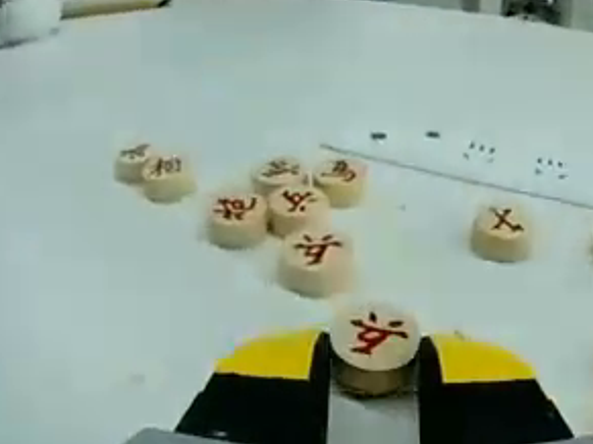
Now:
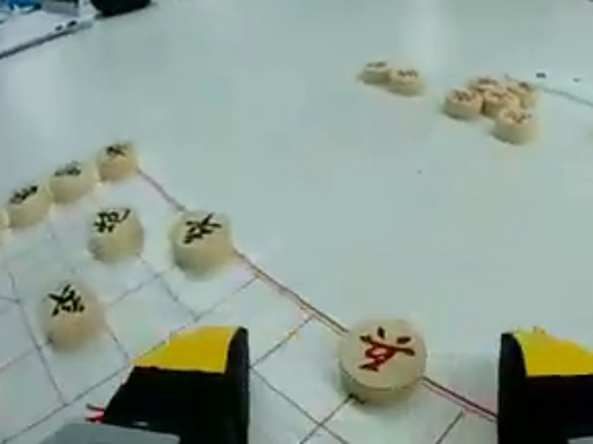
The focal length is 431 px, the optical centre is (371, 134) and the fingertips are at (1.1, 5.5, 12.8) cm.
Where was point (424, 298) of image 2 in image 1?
out of view
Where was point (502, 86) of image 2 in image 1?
[306, 175]
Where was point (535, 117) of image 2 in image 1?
[360, 223]
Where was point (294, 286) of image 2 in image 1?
out of view
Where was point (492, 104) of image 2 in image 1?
[280, 219]
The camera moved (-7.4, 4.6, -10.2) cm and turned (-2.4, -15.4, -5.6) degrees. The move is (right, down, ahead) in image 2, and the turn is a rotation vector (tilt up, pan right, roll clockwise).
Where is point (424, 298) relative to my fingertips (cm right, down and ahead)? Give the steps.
In image 1: out of view, so can't triangulate
Estimated depth ≈ 15.0 cm
Right of the camera ≈ 2.0 cm
Down from the camera ≈ 6.0 cm
Offset = (right, down, depth) - fingertips = (2.0, 6.0, 15.0) - (1.1, 5.5, 12.8) = (0.9, 0.5, 2.2) cm
Between the fingers? no
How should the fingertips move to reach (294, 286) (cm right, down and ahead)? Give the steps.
In image 1: out of view, so can't triangulate
Estimated depth ≈ 15.4 cm
Right of the camera ≈ -2.9 cm
Down from the camera ≈ 5.7 cm
Offset = (right, down, depth) - fingertips = (-2.9, 5.7, 15.4) - (1.1, 5.5, 12.8) = (-4.0, 0.2, 2.6) cm
Between the fingers? no
